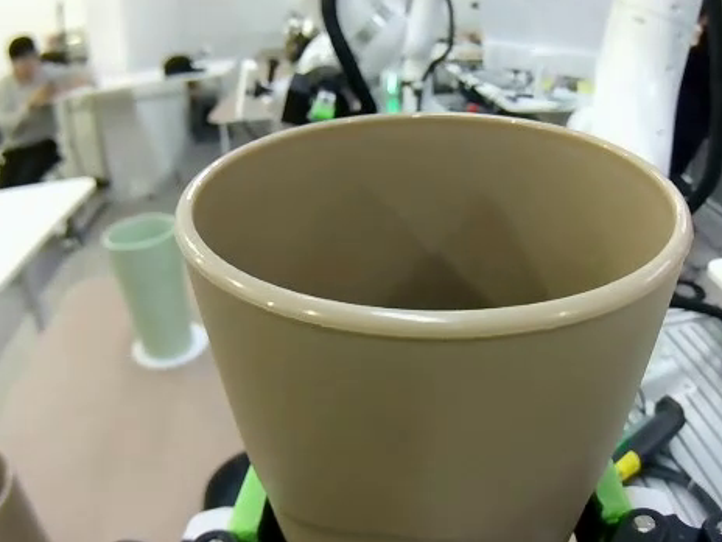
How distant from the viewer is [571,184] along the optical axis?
10.4 cm

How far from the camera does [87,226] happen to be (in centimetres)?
327.3

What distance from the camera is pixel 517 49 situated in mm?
2027

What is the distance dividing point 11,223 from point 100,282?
462 mm

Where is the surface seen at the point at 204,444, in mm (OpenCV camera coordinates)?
(-158, 174, 540)

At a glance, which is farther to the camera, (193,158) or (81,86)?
(193,158)

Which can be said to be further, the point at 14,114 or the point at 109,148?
the point at 109,148

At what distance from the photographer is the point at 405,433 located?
6.6cm

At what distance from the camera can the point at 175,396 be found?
60.4 cm

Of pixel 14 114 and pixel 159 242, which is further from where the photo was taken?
pixel 14 114

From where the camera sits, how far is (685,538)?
8.5 cm

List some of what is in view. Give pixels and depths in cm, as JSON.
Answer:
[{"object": "held tan cup", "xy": [433, 351], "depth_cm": 5.9}, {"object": "mint cup", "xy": [154, 287], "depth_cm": 60.5}]

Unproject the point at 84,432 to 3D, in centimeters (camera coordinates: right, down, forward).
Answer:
(-30.1, 17.4, 55.0)

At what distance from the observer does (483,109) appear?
81.44 inches

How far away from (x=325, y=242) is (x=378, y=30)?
0.670m

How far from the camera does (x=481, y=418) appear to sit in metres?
0.064

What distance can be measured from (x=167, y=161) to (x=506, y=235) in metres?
3.823

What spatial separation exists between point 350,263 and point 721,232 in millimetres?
3449
